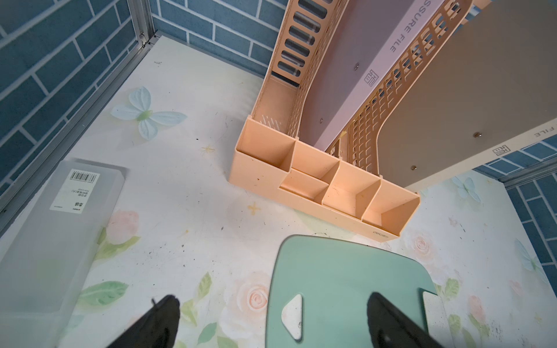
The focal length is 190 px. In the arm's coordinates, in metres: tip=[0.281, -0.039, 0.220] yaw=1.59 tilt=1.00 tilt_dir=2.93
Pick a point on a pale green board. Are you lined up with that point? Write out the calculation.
Pale green board: at (335, 271)
Going straight down, the gripper lands at: (221, 298)
Offset right in the image ≈ 0.188 m
Offset up in the image ≈ 0.037 m
Image right, in the arm's axes = (cos(yaw), sin(yaw)) = (cos(1.59), sin(1.59)) = (-0.019, 1.000)
Image up, in the arm's axes = (-sin(yaw), cos(yaw)) = (-1.000, -0.019)
Move = offset right × image right + offset up × image up = 0.188 × (-0.019, 1.000) + 0.037 × (-1.000, -0.019) = (-0.041, 0.187) m
Goal = tip + move = (0.281, -0.039) + (-0.041, 0.187) = (0.240, 0.148) m
Length of the move = √((-0.041)² + 0.187²) = 0.191 m
Lined up (within 0.02 m)? 0.191 ≥ 0.02, so no
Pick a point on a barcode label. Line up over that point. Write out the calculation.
Barcode label: at (86, 177)
Going straight down, the gripper lands at: (221, 298)
Offset right in the image ≈ -0.198 m
Offset up in the image ≈ 0.137 m
Image right, in the arm's axes = (cos(yaw), sin(yaw)) = (cos(1.59), sin(1.59)) = (-0.019, 1.000)
Image up, in the arm's axes = (-sin(yaw), cos(yaw)) = (-1.000, -0.019)
Move = offset right × image right + offset up × image up = -0.198 × (-0.019, 1.000) + 0.137 × (-1.000, -0.019) = (-0.133, -0.201) m
Goal = tip + move = (0.281, -0.039) + (-0.133, -0.201) = (0.148, -0.240) m
Length of the move = √((-0.133)² + (-0.201)²) = 0.241 m
Lined up already (within 0.02 m)? 0.241 ≥ 0.02, so no
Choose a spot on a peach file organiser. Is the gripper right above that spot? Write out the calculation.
Peach file organiser: at (306, 178)
Going straight down, the gripper lands at: (221, 298)
Offset right in the image ≈ 0.111 m
Offset up in the image ≈ 0.164 m
Image right, in the arm's axes = (cos(yaw), sin(yaw)) = (cos(1.59), sin(1.59)) = (-0.019, 1.000)
Image up, in the arm's axes = (-sin(yaw), cos(yaw)) = (-1.000, -0.019)
Move = offset right × image right + offset up × image up = 0.111 × (-0.019, 1.000) + 0.164 × (-1.000, -0.019) = (-0.166, 0.108) m
Goal = tip + move = (0.281, -0.039) + (-0.166, 0.108) = (0.115, 0.069) m
Length of the move = √((-0.166)² + 0.108²) = 0.198 m
Lined up (within 0.02 m)? 0.198 ≥ 0.02, so no
